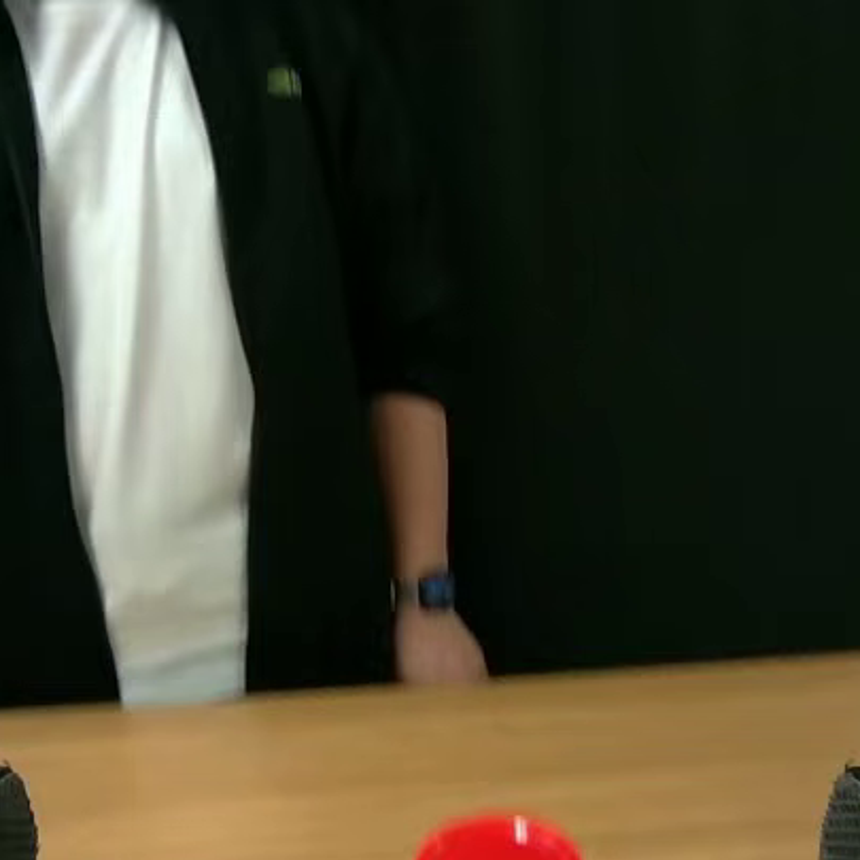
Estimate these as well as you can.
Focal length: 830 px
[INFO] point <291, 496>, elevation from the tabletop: 6.0 in
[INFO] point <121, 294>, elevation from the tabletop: 12.7 in
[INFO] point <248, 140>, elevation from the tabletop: 16.9 in
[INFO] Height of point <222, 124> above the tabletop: 17.3 in
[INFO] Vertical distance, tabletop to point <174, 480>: 6.9 in
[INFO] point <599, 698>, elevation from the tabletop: 0.0 in
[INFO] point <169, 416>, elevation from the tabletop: 8.9 in
